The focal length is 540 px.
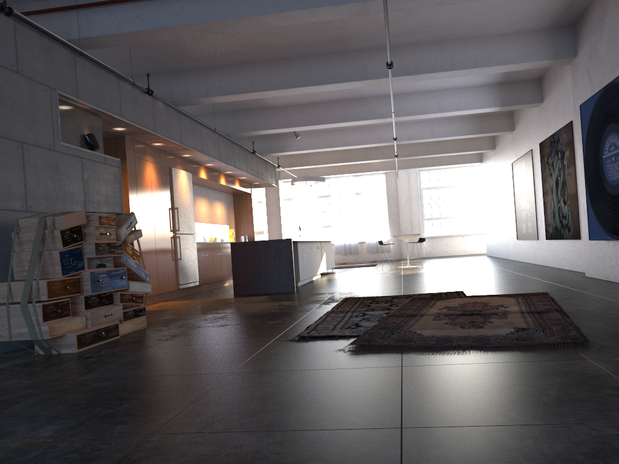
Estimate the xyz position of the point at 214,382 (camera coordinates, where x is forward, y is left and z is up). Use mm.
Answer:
(3256, 717, -843)

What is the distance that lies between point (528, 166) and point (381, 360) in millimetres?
10610

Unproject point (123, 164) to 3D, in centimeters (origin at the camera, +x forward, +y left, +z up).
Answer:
(840, 328, 124)

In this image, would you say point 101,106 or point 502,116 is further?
point 502,116

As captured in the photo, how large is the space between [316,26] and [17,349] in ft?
18.6

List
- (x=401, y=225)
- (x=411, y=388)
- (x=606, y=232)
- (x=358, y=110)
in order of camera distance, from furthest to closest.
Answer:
(x=401, y=225), (x=358, y=110), (x=606, y=232), (x=411, y=388)

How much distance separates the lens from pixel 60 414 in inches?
110

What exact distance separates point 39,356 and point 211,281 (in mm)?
7101

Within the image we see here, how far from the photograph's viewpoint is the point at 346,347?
3987mm

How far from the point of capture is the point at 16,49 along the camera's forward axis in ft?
17.6

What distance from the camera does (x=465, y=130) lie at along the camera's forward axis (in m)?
14.3

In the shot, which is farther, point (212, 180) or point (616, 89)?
point (212, 180)

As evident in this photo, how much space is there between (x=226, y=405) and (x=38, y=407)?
110cm

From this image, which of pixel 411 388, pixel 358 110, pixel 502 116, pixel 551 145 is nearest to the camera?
pixel 411 388

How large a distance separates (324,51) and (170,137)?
9.60 feet

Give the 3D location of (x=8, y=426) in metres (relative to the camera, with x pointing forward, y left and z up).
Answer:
(2.64, 1.60, -0.90)

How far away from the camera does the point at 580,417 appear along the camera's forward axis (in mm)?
2208

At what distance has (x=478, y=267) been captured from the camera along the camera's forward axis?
13.1 meters

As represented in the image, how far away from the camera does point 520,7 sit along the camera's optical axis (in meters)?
7.60

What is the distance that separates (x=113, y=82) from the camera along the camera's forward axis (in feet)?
23.6

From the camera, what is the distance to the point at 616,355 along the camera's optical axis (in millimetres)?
3225

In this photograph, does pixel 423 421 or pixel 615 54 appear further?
pixel 615 54

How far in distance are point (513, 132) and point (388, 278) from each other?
19.7 ft
